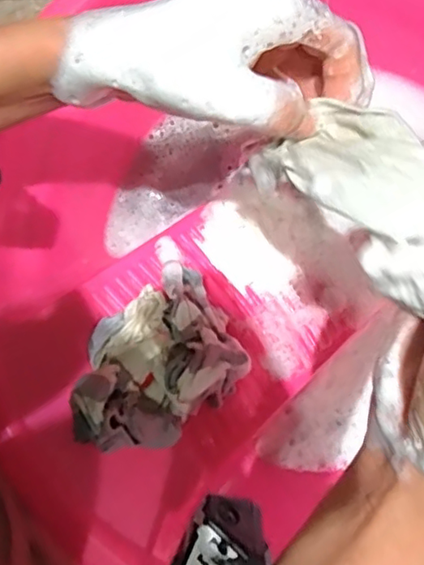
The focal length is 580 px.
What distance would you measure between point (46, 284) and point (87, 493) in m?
0.149

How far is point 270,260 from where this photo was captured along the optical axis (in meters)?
0.453

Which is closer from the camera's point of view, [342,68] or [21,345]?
[342,68]

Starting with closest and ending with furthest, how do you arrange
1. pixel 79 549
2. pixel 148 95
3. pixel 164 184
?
pixel 148 95 < pixel 79 549 < pixel 164 184

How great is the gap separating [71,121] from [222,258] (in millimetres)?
164

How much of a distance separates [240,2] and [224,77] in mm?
35

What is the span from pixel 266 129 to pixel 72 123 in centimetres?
26.0

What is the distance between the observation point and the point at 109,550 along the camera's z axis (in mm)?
377

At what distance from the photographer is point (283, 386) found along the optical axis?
43.6 cm

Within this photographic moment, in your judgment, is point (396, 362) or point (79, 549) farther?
point (79, 549)

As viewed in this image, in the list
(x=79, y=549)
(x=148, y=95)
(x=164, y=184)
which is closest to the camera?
(x=148, y=95)

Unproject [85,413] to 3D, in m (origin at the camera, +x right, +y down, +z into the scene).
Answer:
(-0.072, 0.072, 0.358)

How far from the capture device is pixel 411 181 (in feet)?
0.742

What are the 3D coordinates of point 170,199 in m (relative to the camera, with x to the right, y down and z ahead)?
(-0.037, -0.079, 0.526)

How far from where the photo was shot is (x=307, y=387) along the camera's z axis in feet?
1.672

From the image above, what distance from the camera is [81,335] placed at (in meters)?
0.407

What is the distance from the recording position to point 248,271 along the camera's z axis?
44.8 cm

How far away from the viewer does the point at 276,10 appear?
0.238m

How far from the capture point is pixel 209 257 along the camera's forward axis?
0.447 metres

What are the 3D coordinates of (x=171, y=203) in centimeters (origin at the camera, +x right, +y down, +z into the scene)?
(-3.6, -7.4, 52.3)

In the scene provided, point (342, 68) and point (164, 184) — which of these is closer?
point (342, 68)

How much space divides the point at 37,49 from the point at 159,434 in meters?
0.235

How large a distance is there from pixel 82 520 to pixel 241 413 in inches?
4.53
